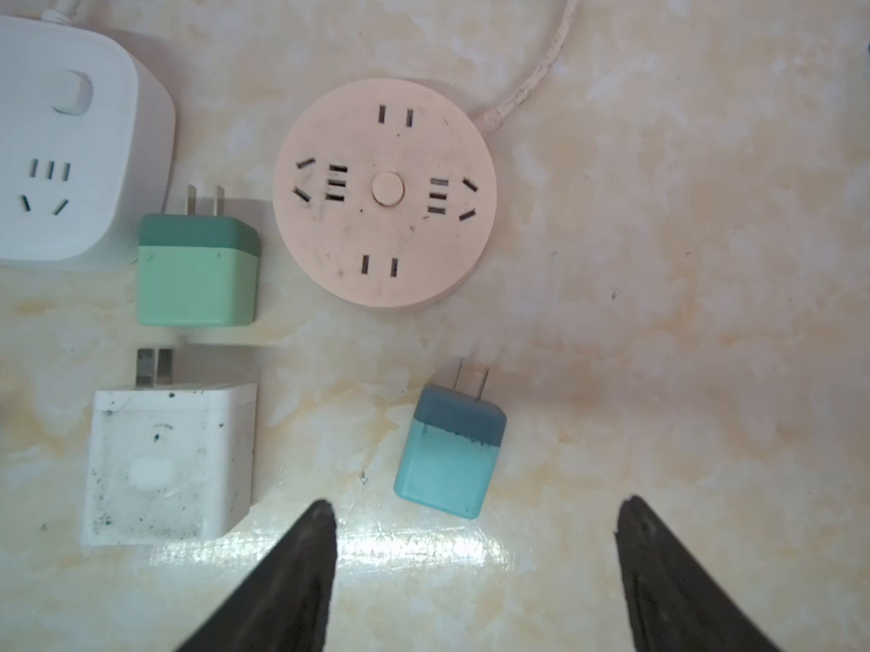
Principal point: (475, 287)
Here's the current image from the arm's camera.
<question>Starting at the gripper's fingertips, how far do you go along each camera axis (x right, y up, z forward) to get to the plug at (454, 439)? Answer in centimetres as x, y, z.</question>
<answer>(-0.9, -0.9, 8.3)</answer>
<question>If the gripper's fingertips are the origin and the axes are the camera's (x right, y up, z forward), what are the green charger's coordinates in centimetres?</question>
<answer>(-12.0, 6.9, 7.8)</answer>
